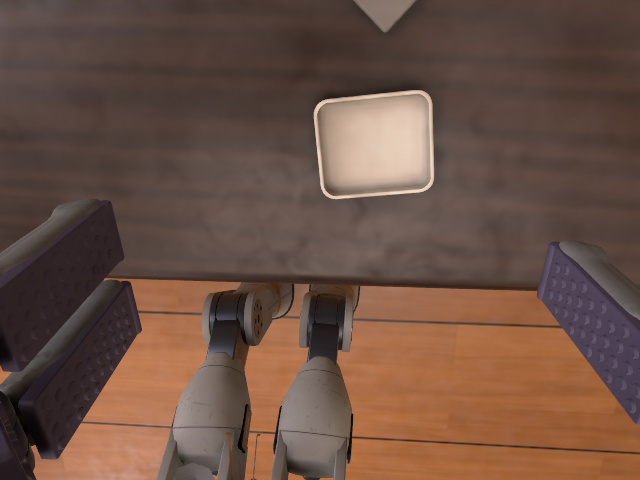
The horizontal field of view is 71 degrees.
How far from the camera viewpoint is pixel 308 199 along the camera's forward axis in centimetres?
32.3

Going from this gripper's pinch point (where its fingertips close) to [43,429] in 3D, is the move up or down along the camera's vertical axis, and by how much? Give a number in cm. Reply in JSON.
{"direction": "down", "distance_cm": 3.2}

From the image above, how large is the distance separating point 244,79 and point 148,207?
0.386 ft

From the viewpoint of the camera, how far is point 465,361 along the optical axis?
123.1 centimetres

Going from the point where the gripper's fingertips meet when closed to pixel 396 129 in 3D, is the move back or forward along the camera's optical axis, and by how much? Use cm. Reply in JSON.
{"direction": "forward", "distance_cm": 16.8}

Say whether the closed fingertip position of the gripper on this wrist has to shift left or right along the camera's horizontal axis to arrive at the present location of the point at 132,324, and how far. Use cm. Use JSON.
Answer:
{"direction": "left", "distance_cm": 6.1}

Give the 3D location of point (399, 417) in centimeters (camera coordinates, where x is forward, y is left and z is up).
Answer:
(130.5, -22.9, -51.2)

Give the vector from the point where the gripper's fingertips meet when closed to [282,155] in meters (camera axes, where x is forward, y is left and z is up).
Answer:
(0.182, 0.030, 0.067)

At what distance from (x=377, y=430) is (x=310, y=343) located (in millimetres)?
744

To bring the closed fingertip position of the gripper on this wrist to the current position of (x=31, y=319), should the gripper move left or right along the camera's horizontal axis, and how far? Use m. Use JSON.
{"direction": "left", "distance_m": 0.062}

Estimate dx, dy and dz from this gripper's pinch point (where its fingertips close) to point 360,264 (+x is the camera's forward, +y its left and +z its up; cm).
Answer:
(20.2, -2.6, -1.0)

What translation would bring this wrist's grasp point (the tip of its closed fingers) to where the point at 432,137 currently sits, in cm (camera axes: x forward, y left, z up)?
(15.6, -6.8, 7.4)

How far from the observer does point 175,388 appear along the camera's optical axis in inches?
52.58

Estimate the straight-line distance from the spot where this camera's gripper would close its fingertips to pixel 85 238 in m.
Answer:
0.065

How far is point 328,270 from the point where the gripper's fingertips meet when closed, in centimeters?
20.6

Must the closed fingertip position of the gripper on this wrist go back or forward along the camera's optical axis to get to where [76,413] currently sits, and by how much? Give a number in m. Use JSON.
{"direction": "back", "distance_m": 0.024}

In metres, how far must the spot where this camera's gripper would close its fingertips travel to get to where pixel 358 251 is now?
0.201

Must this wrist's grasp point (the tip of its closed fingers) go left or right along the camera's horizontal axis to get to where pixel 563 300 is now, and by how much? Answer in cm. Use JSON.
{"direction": "right", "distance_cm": 6.1}

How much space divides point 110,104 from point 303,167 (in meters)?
0.140

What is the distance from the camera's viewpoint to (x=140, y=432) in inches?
55.03
